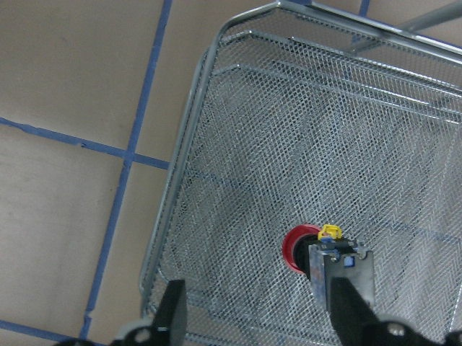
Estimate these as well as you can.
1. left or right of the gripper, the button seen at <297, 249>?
Right.
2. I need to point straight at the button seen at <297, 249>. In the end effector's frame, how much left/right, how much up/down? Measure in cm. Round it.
5 centimeters to the right, 3 centimeters down.
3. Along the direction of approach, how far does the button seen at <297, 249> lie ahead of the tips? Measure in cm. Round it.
16 centimeters.
